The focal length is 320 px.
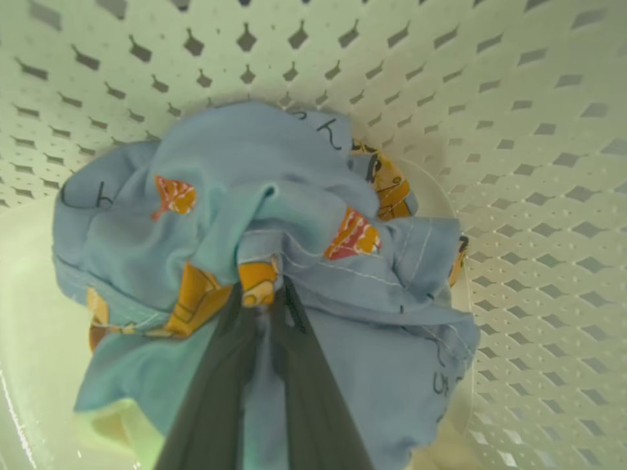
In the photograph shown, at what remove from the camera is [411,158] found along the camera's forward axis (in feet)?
0.47

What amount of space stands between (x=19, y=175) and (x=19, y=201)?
0.02 m

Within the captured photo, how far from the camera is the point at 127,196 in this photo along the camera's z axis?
0.11 m

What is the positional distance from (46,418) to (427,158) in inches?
8.84

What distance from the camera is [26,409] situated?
145mm

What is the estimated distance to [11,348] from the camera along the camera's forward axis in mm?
141

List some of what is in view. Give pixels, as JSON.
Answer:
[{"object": "clothes", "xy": [261, 215]}]

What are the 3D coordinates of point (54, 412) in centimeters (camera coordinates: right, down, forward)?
(-13.2, 9.2, 14.8)

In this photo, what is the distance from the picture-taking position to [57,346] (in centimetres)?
14.6

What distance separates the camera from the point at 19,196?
0.370 ft

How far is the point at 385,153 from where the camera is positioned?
0.458ft

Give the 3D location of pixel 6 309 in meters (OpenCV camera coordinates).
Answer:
(-0.150, 0.037, 0.138)

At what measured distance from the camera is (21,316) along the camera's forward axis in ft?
0.46
